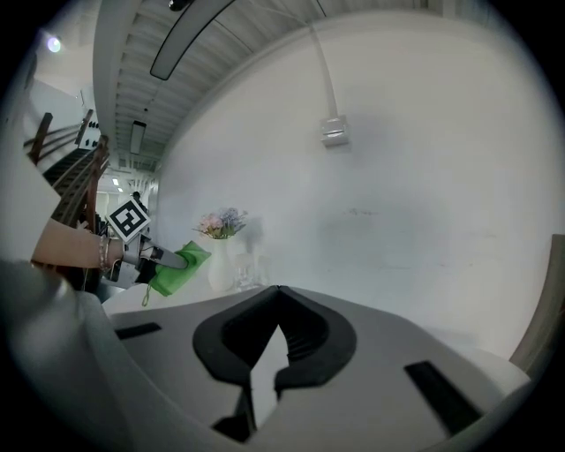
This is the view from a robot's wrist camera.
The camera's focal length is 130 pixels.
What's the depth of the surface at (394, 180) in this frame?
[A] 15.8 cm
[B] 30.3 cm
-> B
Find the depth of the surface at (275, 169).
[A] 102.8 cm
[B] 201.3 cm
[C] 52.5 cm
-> C
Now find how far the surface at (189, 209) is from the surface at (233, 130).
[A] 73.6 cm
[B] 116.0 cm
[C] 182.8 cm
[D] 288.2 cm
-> A
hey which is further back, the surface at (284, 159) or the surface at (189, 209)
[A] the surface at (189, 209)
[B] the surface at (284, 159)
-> A
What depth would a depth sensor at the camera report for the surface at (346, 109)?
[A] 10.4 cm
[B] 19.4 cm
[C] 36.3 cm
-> C
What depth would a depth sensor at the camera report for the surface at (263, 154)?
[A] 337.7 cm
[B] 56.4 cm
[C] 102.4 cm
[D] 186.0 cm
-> B
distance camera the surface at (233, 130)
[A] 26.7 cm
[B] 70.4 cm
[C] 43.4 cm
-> B
